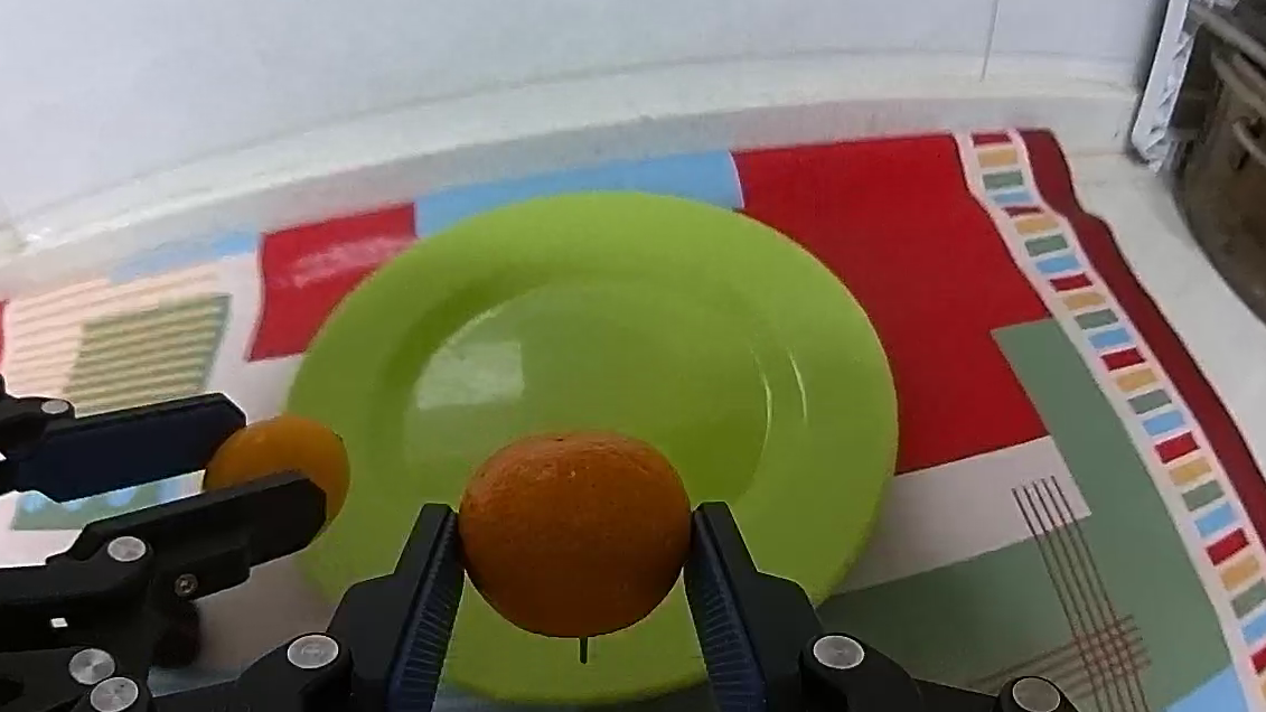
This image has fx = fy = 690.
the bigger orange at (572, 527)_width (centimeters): 3.9
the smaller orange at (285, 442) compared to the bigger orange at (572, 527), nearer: bigger orange
